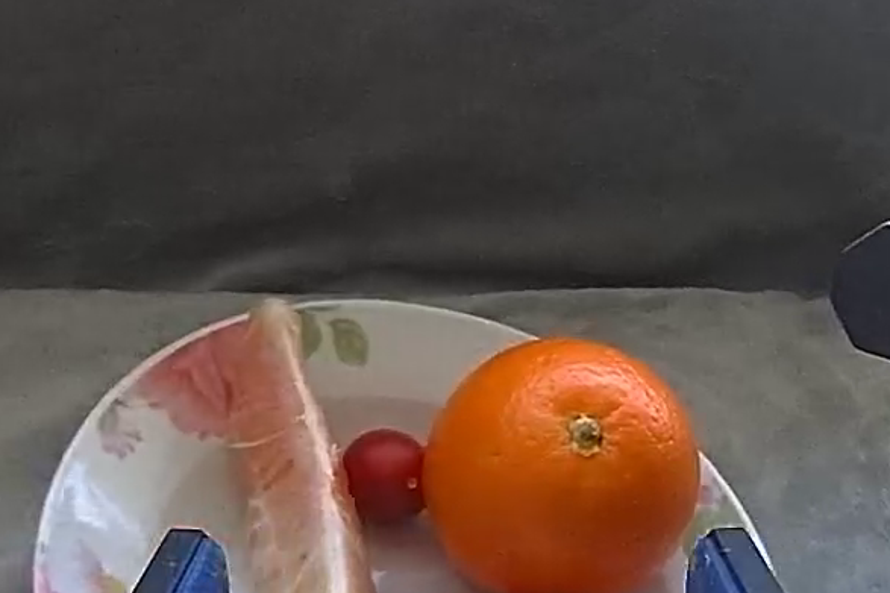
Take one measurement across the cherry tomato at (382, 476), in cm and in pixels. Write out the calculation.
Physical size ≈ 2.6 cm
Edges: (382, 428), (382, 527)
Apparent size = 527 - 428 = 99 px
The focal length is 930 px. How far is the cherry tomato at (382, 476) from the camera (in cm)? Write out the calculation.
Depth = focal length · physical size / apparent size = 930 · 2.6 / 99 = 24.4 cm
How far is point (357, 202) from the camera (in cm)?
32.3
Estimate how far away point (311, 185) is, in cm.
31.1
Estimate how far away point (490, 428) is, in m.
0.19
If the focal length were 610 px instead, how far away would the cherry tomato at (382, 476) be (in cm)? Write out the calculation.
Depth = focal length · physical size / apparent size = 610 · 2.6 / 99 = 16.0 cm
